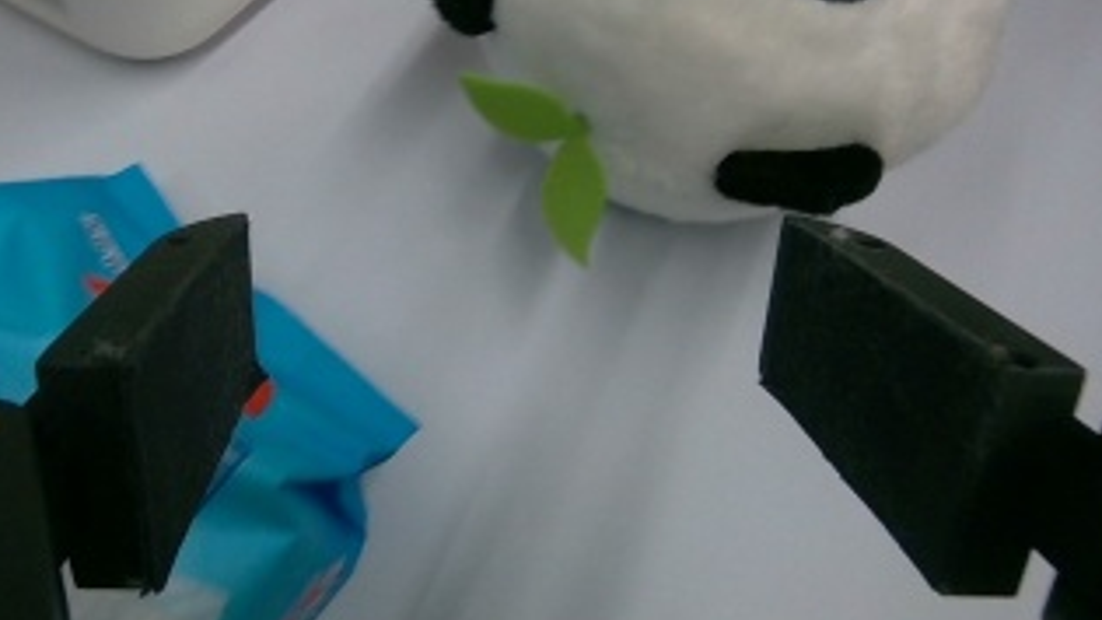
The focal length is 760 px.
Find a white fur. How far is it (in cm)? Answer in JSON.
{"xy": [662, 26], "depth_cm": 17.7}
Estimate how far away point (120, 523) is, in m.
0.070
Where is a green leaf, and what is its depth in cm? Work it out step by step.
Position in the image: (575, 187)
Edges: (575, 138), (575, 257)
Apparent size = 257 - 138 = 119 px
True size ≈ 3.2 cm
Distance = focal length * true size / apparent size = 760 * 3.2 / 119 = 20.4 cm
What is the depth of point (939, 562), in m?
0.073
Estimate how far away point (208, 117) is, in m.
0.265
